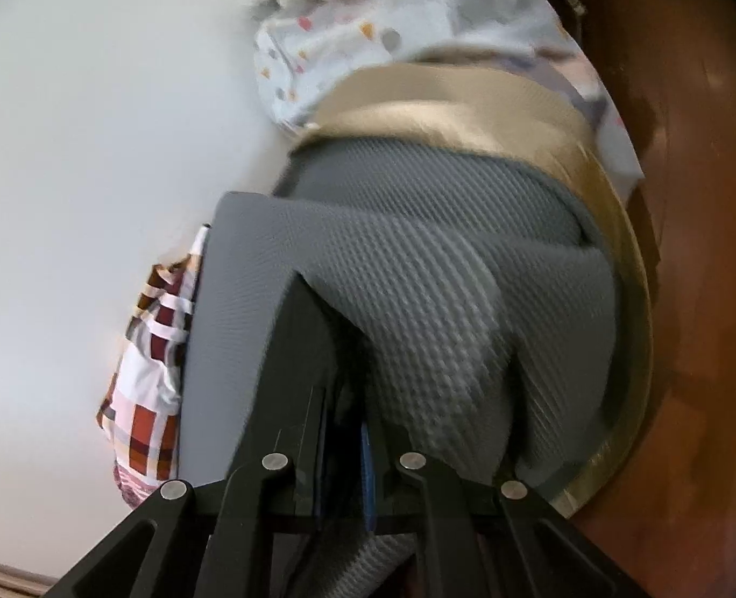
> What's the depth to the spot at 120,143?
19.3 inches
> Which is closer: the spot at 214,49, the spot at 538,331?
the spot at 538,331
> closer one? the spot at 563,197 / the spot at 415,115
the spot at 563,197
> Find the depth of the spot at 467,51.
10.2 inches
> Say the depth of the spot at 409,341.
5.2 inches
